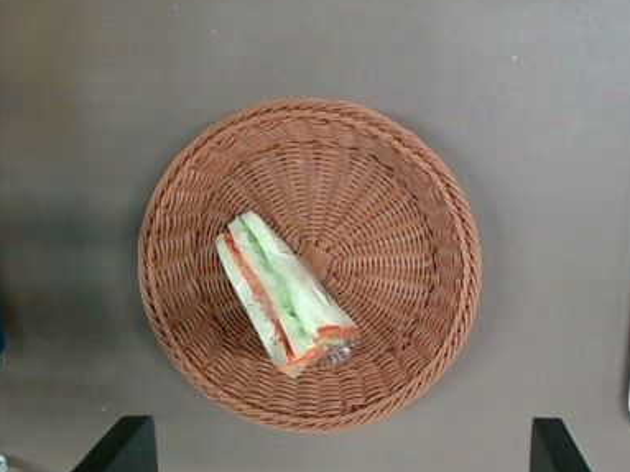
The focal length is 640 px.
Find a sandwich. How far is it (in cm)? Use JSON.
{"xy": [283, 293], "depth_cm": 51.0}
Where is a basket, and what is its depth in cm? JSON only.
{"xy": [194, 313], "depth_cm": 58.3}
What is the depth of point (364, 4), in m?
0.557
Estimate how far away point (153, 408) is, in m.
0.623
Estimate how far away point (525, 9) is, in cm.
55.8
